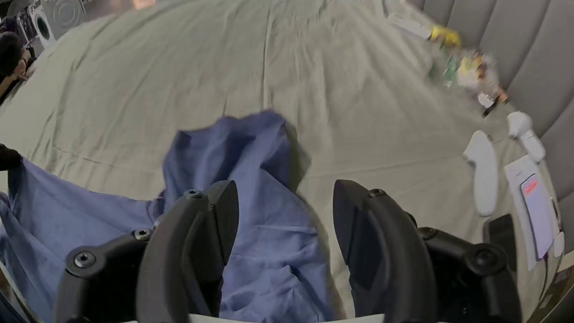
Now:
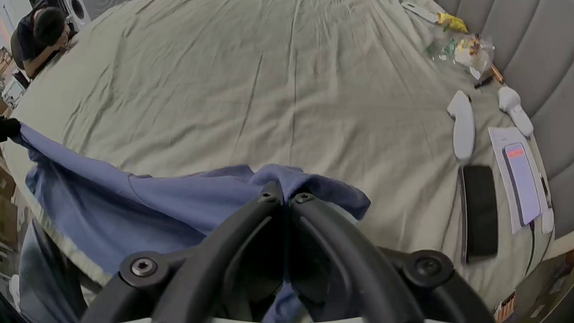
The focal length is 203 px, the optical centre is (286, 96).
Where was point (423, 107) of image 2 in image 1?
[438, 155]
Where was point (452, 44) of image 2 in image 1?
[452, 63]
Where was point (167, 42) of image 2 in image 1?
[114, 80]
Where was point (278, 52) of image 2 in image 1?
[247, 94]
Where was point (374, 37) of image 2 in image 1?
[366, 63]
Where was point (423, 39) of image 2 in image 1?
[421, 61]
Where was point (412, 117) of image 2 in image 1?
[428, 174]
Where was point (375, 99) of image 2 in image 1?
[382, 156]
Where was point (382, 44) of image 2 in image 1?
[378, 72]
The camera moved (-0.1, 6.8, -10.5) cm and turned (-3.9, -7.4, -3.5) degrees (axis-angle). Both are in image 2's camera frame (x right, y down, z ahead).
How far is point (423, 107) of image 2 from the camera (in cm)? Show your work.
Same point in image 1: (438, 155)
Lens distortion: too large to triangulate
Depth ≈ 32.1 cm
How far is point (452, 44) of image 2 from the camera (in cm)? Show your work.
Same point in image 1: (452, 63)
Lens distortion: too large to triangulate
Depth ≈ 44.0 cm
